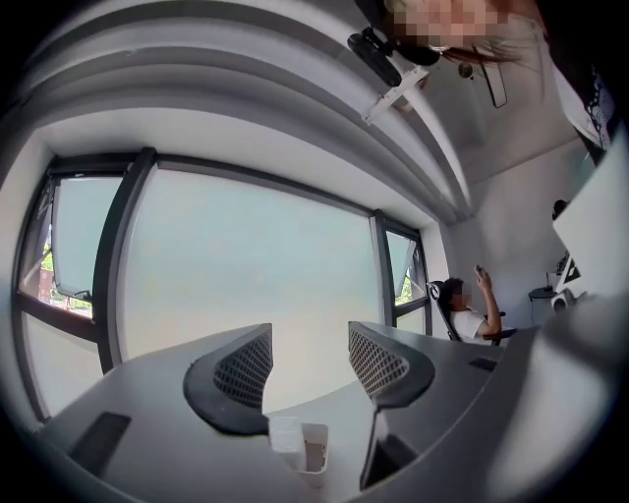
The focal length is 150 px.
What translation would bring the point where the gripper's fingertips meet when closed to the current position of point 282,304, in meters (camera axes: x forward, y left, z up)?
(0.612, 0.156, -0.212)

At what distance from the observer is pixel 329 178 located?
0.838 m

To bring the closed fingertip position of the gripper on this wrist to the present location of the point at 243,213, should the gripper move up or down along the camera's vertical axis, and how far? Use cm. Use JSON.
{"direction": "up", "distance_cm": 25.9}

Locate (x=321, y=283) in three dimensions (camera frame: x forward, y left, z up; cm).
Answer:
(86.7, -6.0, -18.8)

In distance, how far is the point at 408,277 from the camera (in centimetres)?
158.9

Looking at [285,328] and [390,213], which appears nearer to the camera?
[285,328]

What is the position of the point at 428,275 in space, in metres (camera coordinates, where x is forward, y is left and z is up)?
(1.418, -1.333, -0.269)

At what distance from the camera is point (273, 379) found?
0.587 m

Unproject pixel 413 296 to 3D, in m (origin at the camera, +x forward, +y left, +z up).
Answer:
(1.511, -1.197, -0.523)

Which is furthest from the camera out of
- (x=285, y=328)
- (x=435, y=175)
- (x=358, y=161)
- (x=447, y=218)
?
(x=447, y=218)

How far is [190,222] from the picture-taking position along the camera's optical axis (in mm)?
591

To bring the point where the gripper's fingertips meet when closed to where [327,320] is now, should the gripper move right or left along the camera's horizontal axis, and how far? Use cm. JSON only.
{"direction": "right", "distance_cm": 8.6}

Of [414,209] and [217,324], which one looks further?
[414,209]

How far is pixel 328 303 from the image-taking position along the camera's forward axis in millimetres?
851

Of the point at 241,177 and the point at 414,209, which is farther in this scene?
the point at 414,209

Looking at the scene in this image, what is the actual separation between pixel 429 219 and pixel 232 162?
182.9 cm

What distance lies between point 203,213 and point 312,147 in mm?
619

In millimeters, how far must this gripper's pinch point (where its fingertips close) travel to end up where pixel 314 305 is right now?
735

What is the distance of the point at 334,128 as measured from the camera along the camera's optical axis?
71.0 cm

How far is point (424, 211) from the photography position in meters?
1.212

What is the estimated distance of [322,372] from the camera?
710 millimetres

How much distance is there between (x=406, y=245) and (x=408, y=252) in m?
0.099

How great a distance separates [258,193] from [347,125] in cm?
65.3

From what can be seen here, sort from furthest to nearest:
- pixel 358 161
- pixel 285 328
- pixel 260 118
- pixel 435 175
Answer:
pixel 435 175 → pixel 358 161 → pixel 285 328 → pixel 260 118

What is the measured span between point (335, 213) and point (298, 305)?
2.289 ft

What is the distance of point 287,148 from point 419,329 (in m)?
1.881

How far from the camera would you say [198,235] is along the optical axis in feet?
1.969
